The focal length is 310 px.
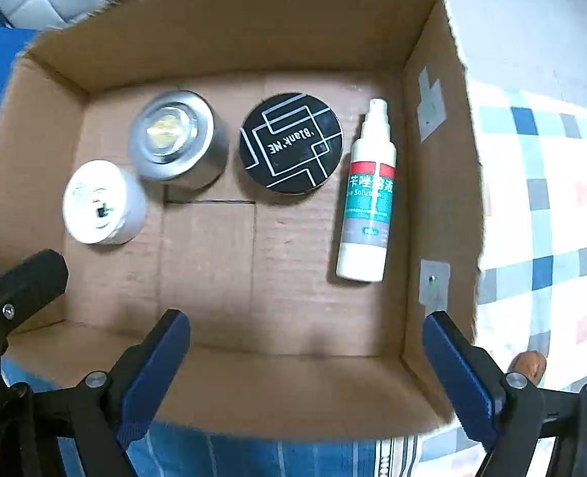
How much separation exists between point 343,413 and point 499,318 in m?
0.163

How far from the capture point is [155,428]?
231 mm

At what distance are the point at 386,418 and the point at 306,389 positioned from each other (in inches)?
2.06

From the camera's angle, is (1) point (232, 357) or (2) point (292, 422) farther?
(1) point (232, 357)

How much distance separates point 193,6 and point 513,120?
10.80 inches

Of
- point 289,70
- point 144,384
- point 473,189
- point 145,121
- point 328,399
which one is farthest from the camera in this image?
point 289,70

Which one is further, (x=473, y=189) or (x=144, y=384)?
(x=473, y=189)

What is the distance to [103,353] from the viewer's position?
7.27 inches

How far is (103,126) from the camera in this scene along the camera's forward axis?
9.63 inches

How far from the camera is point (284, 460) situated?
8.70 inches

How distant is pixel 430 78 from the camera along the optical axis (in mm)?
164

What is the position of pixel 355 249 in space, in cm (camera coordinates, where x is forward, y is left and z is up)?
(19.6, -3.9, -0.7)

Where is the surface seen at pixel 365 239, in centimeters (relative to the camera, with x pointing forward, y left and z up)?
(19.4, -4.5, -0.1)

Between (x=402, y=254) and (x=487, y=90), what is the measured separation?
0.173m

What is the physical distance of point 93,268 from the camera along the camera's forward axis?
0.240 meters

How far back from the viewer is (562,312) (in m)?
0.206

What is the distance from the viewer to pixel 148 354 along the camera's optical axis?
0.263 ft

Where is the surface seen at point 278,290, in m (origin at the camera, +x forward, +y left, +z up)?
(0.227, 0.011, -0.038)

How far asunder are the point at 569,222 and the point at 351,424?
0.264m

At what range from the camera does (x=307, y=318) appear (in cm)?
22.4

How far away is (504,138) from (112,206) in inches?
12.68

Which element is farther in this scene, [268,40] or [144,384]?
[268,40]

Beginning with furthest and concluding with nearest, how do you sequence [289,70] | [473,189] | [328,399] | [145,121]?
[289,70] → [145,121] → [328,399] → [473,189]
